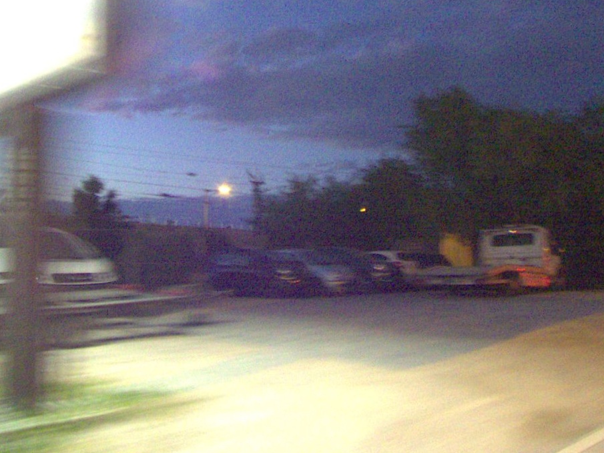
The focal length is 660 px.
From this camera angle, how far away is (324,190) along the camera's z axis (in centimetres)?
2732

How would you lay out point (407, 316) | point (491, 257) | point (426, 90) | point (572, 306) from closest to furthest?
point (407, 316) < point (572, 306) < point (491, 257) < point (426, 90)

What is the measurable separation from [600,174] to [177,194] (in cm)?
1912

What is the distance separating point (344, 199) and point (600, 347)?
17.8 meters

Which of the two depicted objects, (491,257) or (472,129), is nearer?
(491,257)

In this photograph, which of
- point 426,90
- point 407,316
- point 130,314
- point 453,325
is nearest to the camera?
point 130,314

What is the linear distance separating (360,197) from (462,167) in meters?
4.05

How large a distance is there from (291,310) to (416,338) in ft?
13.7

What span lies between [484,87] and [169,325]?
19.7 metres

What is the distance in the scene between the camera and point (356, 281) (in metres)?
21.2

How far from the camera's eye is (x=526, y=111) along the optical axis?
24.9 meters

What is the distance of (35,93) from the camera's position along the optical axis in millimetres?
5161

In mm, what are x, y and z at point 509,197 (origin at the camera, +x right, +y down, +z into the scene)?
(7846, -1105, 27579)

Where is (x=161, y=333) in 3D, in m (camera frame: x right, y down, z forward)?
(-2.27, 1.66, 10.50)

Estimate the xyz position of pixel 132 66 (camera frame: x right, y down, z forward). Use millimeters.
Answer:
(-1210, -1105, 4609)

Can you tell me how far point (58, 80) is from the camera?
485 centimetres

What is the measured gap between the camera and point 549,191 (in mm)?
27043

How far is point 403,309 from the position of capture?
15408 mm

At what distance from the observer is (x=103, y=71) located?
4.61 meters

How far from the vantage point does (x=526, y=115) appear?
2514 centimetres

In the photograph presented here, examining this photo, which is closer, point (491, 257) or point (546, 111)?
point (491, 257)

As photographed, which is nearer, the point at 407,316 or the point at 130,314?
the point at 130,314

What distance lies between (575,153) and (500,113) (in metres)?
3.02
